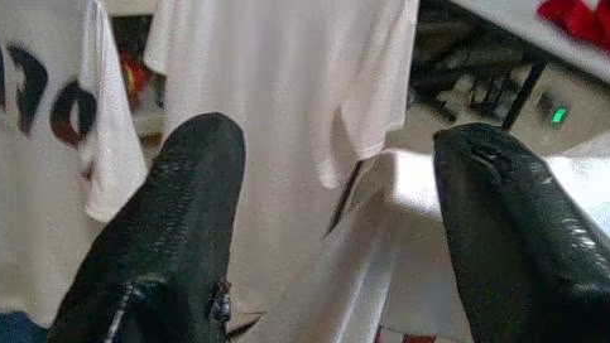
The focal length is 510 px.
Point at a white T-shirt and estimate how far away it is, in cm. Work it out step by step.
Location: (282, 32)
Opposite edges: (167, 87), (382, 137)
Span in pixels = sqrt((382 - 167)^2 + (137 - 87)^2) = 221 px
Physical span ≈ 34.9 cm
Depth = focal length * physical span / span in pixels = 510 * 34.9 / 221 = 80.5 cm
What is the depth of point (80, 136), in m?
0.565
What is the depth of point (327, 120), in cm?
81.5
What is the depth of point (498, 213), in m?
0.073
